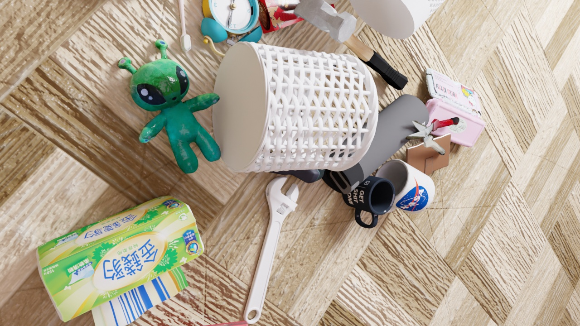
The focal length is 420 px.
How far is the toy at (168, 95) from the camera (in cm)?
60.0
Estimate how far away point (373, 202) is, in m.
0.789
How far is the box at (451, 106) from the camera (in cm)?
95.1
